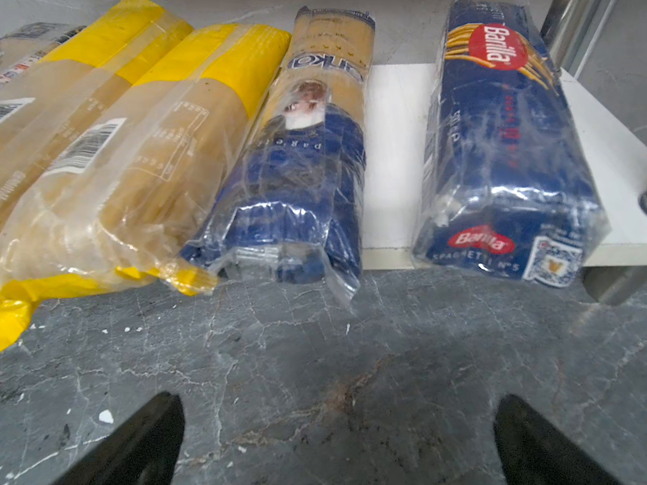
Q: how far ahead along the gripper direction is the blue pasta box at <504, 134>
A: 7.1 cm
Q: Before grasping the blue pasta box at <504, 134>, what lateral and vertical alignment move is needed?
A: Right 6.9 cm, up 5.8 cm
